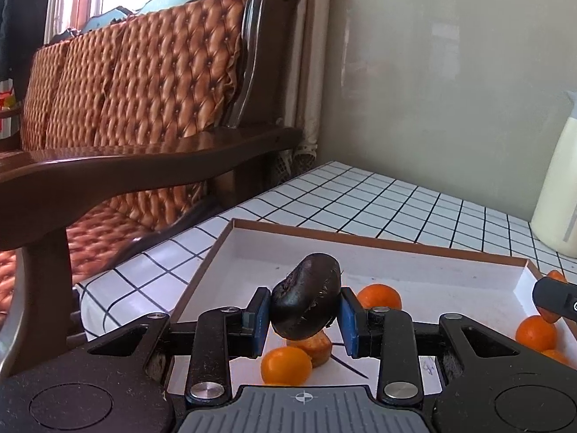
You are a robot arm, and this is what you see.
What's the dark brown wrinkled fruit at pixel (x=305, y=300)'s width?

Best guess: 27 millimetres.

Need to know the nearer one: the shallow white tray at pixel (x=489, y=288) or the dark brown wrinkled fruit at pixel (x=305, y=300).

Pretty sure it's the dark brown wrinkled fruit.

